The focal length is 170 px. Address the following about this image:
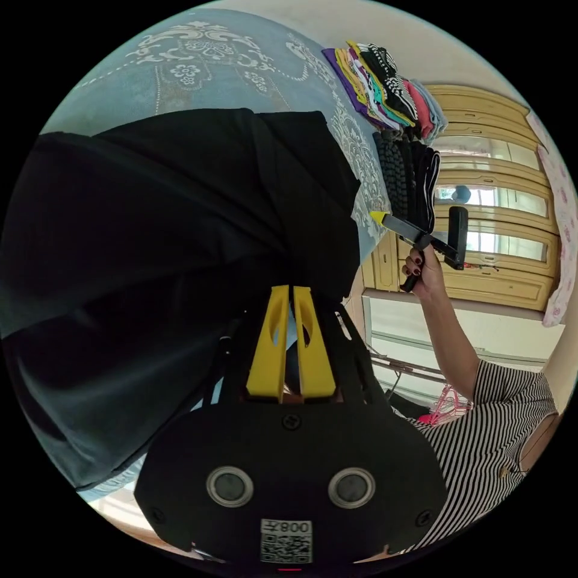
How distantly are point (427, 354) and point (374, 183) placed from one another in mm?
1871

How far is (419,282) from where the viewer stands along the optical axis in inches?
10.23

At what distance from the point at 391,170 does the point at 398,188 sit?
0.066 meters

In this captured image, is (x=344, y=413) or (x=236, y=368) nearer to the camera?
(x=344, y=413)

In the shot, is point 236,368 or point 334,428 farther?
point 236,368

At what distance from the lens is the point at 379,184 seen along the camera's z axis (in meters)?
0.391

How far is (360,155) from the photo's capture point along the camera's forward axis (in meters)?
0.307

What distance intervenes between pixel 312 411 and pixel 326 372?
0.069 feet

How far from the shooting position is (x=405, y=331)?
1.464 meters

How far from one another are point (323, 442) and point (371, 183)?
0.486 m

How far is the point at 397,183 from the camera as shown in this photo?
429 millimetres

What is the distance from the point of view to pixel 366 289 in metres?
1.650

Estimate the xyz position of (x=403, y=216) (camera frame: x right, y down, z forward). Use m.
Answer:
(0.397, -0.273, 0.484)

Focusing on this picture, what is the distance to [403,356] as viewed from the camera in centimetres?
163.7

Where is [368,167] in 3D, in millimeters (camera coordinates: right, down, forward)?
(202, -330, 341)

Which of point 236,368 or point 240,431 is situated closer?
point 240,431

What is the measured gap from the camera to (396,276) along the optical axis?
1.345 meters

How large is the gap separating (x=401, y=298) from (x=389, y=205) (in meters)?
1.168

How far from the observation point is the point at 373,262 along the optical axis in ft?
4.717

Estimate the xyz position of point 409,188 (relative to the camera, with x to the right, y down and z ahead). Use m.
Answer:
(0.392, -0.349, 0.416)

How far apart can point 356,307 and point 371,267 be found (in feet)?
1.353
